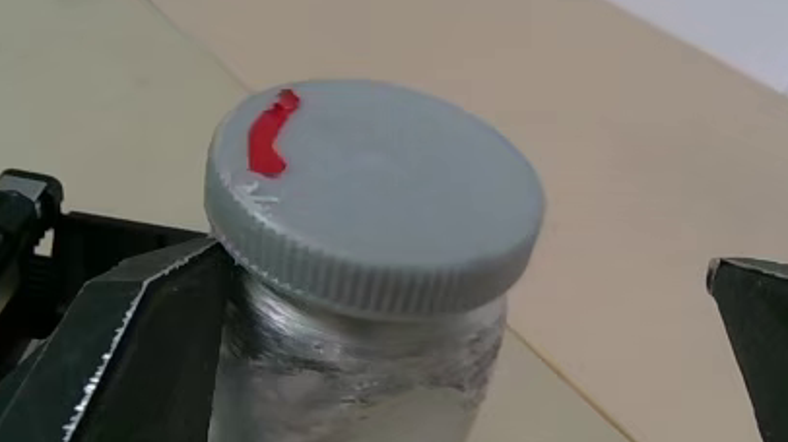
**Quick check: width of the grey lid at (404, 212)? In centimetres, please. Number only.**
4

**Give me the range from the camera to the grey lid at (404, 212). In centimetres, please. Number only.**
9

